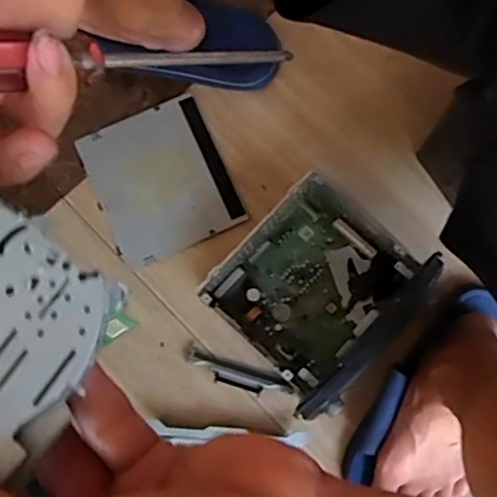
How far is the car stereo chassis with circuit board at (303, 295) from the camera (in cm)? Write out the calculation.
Edge pixels: (362, 206), (216, 380)
Real span ≈ 25.1 cm
Span in the image = √((362 - 216)² + (380 - 206)²) = 227 px
Focal length ≈ 600 px
Distance from the camera = focal length · real span / span in the image = 600 · 25.1 / 227 = 66.3 cm
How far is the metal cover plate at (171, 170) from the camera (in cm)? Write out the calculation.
Edge pixels: (129, 117), (188, 249)
Real span ≈ 17.6 cm
Span in the image = √((188 - 129)² + (249 - 117)²) = 145 px
Distance from the camera = focal length · real span / span in the image = 600 · 17.6 / 145 = 72.8 cm
